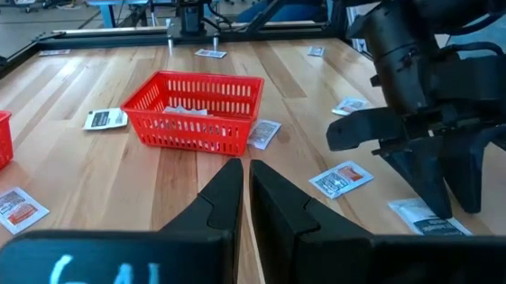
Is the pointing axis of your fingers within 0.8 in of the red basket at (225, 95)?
no
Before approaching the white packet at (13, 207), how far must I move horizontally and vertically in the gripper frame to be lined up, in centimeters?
Go 21.3 cm left and 11.6 cm down.
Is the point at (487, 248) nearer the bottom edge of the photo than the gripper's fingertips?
Yes.
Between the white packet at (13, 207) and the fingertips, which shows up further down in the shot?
In the shot, the white packet at (13, 207) appears further down.
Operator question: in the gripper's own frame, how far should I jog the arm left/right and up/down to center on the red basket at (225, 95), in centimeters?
The gripper should go 0.8 cm left and 4.5 cm down.
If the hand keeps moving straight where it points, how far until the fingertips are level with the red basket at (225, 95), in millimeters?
299 mm from the fingertips.
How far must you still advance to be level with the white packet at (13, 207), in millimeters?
About 138 mm along the axis.
